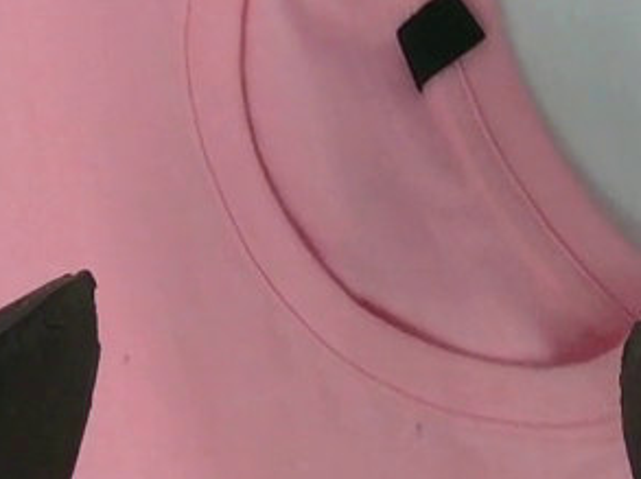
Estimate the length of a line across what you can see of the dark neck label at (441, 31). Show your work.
Actual size ≈ 2.0 cm
Edges: (406, 60), (470, 9)
Size in the image = √((470 - 406)² + (60 - 9)²) = 82 px
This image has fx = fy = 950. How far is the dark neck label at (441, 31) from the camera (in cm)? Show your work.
Distance from the camera = focal length × actual size / size in the image = 950 × 2.0 / 82 = 23.2 cm
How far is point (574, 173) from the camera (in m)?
0.227
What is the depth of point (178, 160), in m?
0.264
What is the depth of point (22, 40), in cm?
27.6
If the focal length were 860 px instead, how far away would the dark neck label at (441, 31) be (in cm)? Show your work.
Distance from the camera = focal length × actual size / size in the image = 860 × 2.0 / 82 = 21.0 cm
